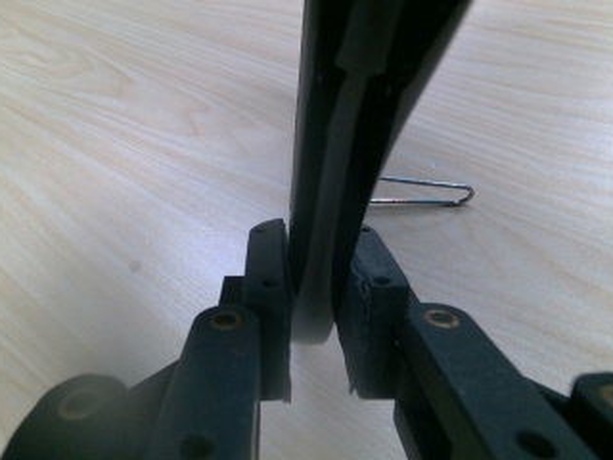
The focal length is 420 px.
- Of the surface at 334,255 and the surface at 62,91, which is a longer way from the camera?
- The surface at 62,91.
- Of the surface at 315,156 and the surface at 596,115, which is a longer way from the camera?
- The surface at 596,115.
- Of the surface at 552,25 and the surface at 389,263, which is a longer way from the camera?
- The surface at 552,25.
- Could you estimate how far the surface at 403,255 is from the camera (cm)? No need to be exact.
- Approx. 19 centimeters.
